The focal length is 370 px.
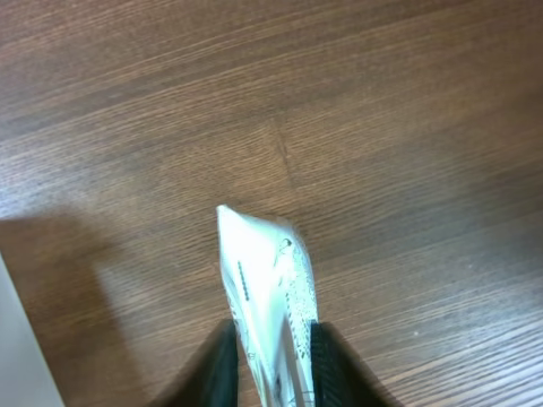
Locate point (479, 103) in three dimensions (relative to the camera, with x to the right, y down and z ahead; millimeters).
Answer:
(162, -78, 279)

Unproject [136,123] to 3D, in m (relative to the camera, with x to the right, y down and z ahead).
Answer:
(-0.100, -0.059, 0.276)

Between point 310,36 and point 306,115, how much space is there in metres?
0.060

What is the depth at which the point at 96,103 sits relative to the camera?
0.275m

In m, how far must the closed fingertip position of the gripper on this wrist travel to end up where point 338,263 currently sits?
0.192

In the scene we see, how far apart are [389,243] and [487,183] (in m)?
0.090

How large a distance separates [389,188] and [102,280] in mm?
228

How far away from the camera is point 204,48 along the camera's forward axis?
0.902ft

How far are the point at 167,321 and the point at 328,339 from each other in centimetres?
23.0

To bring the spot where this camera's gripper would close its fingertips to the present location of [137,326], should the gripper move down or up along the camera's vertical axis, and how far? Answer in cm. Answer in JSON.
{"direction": "down", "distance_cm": 5.8}

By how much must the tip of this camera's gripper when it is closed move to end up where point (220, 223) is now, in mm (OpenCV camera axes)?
(-41, -20, 183)

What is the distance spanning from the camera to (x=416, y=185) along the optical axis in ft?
0.917

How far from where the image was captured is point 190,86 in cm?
27.6

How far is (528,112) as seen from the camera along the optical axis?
0.280 metres

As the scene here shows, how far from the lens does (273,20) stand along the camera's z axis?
275 mm

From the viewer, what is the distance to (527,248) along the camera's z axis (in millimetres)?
282

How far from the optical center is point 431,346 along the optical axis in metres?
0.283

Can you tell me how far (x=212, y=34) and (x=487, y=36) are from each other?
213mm

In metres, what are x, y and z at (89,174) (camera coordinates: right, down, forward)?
(-0.134, -0.021, 0.276)

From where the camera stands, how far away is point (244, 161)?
27.7cm

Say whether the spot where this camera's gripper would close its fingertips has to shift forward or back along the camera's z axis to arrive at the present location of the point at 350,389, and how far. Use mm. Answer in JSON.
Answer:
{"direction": "back", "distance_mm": 35}

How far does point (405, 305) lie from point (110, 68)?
28.7cm
